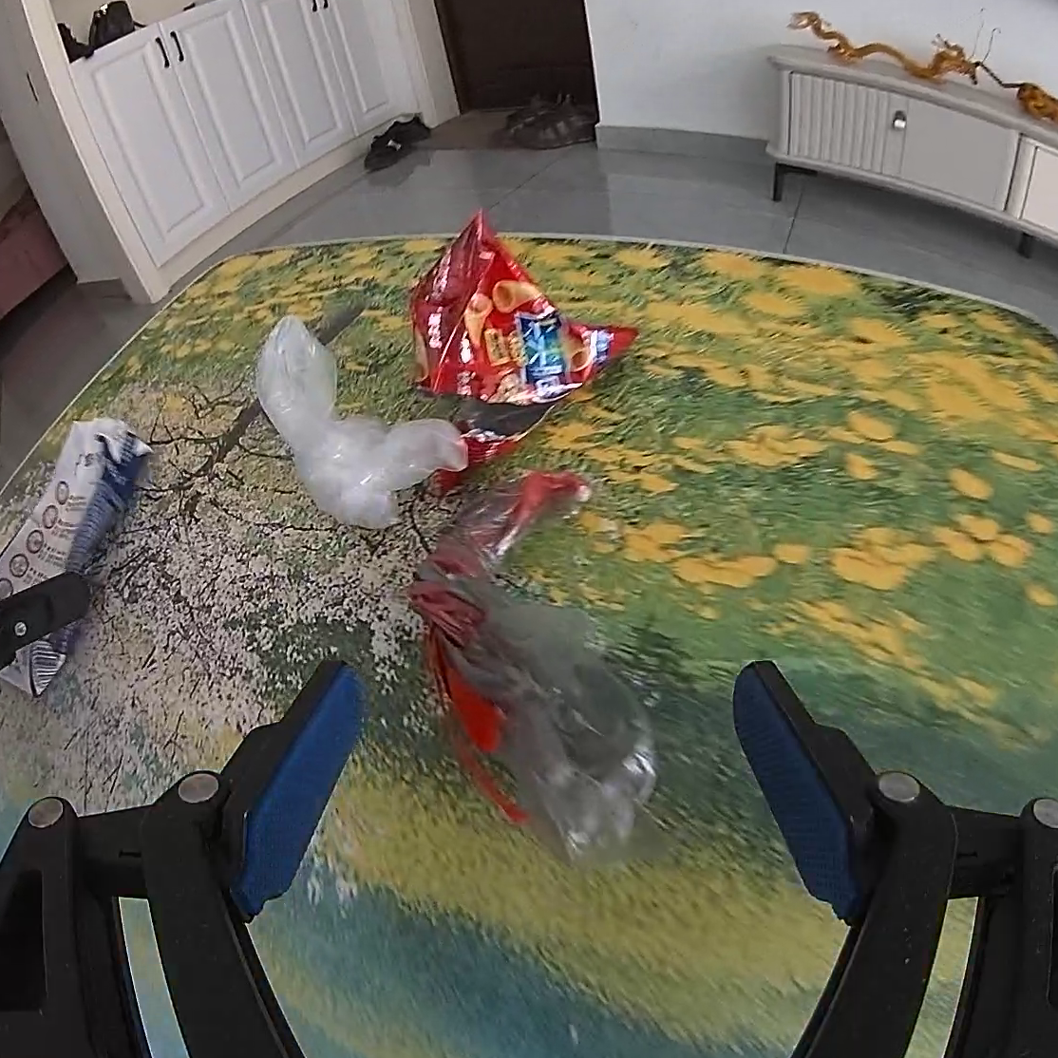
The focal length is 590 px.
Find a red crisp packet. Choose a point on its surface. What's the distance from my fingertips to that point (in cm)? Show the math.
Where the fingertips would meet: at (552, 678), depth: about 12.9 cm
Red crisp packet: at (491, 341), depth: about 19.5 cm
Ahead = object depth - fingertip depth = 19.5 - 12.9 = 6.6 cm
Right of the fingertips: about -2.0 cm
Down from the fingertips: about -9.7 cm
Total distance = sqrt(ahead^2 + right^2 + down^2) = sqrt(6.6^2 + (-2.0)^2 + (-9.7)^2) = 11.9 cm
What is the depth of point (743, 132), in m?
1.400
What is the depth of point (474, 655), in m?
0.128
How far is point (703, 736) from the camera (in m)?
0.135
